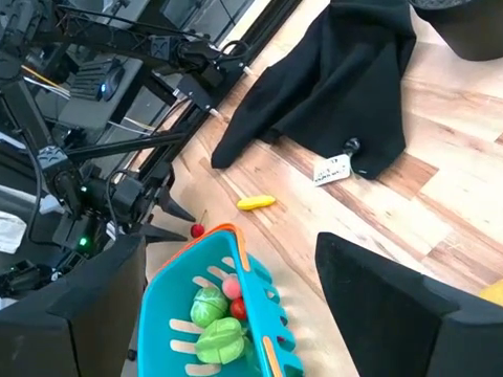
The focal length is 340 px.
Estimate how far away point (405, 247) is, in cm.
33.6
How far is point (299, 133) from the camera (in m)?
0.487
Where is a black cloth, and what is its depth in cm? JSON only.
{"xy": [323, 100], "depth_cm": 46.8}
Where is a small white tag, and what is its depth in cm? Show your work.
Location: (334, 168)
Opposite edges: (315, 175), (350, 163)
Apparent size = √((350 − 315)² + (175 − 163)²) = 37 px
True size ≈ 4.8 cm
Distance = focal length × true size ÷ apparent size = 340 × 4.8 ÷ 37 = 44.1 cm
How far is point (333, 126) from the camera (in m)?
0.461
